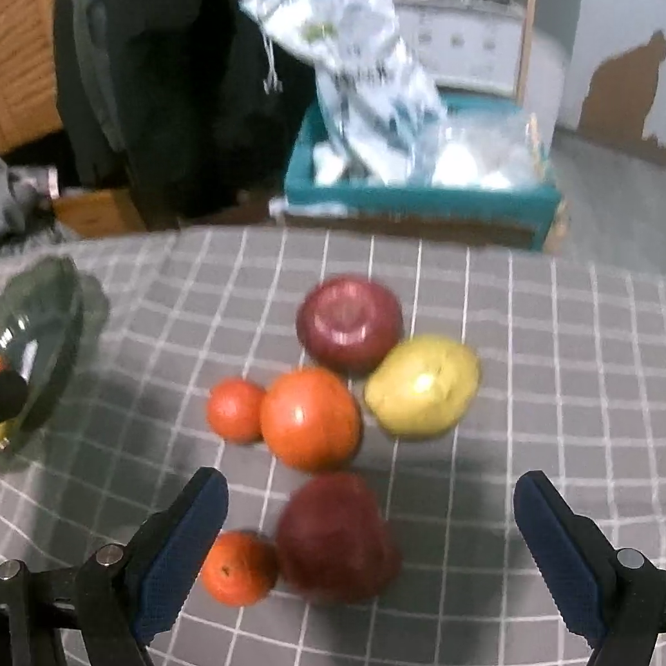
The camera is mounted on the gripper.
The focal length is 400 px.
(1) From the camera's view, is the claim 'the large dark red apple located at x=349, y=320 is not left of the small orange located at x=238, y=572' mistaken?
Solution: no
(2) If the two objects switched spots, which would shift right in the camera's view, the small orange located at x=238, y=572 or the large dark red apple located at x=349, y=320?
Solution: the small orange
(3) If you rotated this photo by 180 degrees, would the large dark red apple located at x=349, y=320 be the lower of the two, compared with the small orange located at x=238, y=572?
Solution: yes
